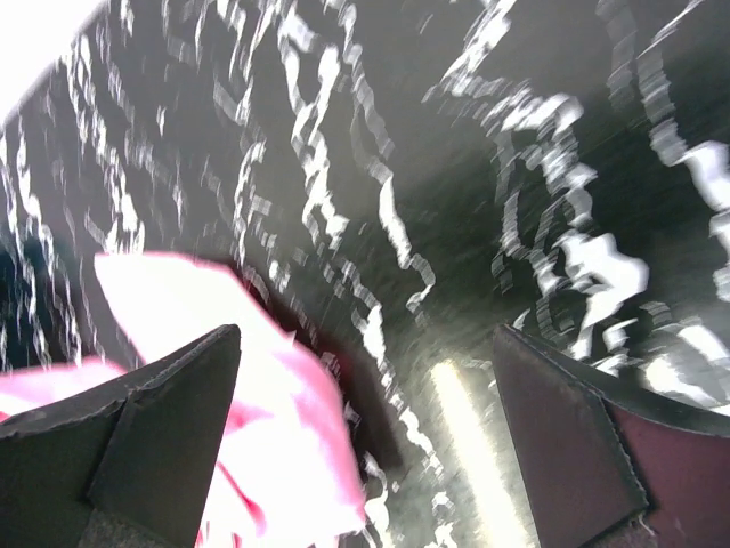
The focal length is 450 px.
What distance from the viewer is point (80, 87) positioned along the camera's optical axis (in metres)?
0.401

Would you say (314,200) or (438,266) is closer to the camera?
(438,266)

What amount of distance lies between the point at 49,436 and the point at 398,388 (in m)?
0.207

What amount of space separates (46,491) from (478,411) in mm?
205

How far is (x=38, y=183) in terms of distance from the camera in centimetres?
44.6

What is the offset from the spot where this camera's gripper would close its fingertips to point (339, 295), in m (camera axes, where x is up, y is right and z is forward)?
(0.010, -0.017, 0.124)

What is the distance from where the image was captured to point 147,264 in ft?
0.987

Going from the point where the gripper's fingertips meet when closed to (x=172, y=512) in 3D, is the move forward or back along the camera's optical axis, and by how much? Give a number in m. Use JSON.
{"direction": "back", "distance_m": 0.050}

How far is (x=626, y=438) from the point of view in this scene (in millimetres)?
73

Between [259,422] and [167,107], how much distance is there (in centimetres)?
25.2

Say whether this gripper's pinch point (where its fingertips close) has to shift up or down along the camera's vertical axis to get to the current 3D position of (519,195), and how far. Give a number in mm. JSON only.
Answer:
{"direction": "up", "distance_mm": 60}

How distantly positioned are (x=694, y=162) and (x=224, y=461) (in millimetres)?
279

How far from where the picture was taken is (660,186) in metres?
0.190

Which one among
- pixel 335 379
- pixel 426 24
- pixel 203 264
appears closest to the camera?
pixel 426 24

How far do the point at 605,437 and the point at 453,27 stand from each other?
0.720 ft

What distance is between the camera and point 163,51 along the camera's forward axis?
1.126ft

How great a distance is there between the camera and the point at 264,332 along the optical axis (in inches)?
11.00

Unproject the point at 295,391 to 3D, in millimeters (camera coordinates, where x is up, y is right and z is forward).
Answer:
(-62, -41, 247)

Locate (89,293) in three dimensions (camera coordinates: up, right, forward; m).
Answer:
(-0.014, -0.259, 0.409)

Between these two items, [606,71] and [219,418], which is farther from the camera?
[606,71]

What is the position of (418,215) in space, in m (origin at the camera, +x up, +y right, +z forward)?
(0.035, 0.027, 0.245)

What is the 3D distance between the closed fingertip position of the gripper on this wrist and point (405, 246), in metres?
0.110

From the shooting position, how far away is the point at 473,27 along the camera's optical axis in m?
0.226

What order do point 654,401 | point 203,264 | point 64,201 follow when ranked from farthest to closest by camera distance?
point 64,201 > point 203,264 > point 654,401

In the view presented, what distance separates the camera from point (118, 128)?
37.6 centimetres

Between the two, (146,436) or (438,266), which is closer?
(146,436)

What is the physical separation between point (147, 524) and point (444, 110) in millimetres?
218
